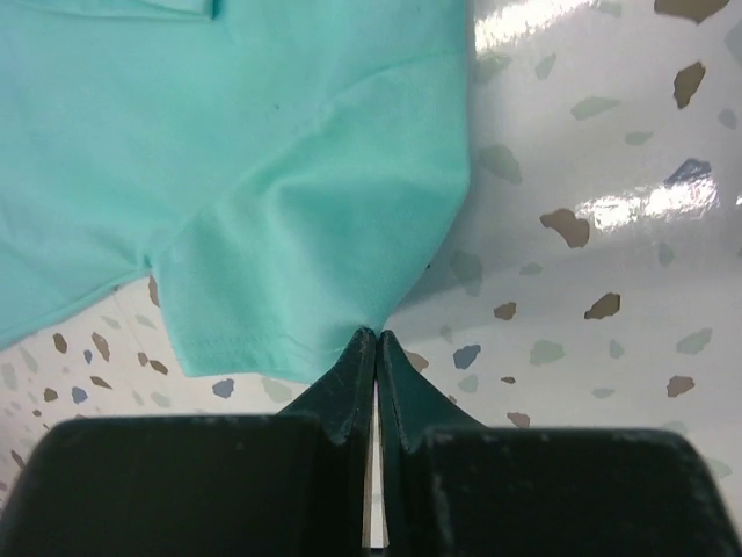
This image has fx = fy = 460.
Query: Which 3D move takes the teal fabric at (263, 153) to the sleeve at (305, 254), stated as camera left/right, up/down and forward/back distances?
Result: Right 2.1 centimetres, down 4.6 centimetres, back 1.3 centimetres
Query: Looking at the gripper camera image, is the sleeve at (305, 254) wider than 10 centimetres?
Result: No
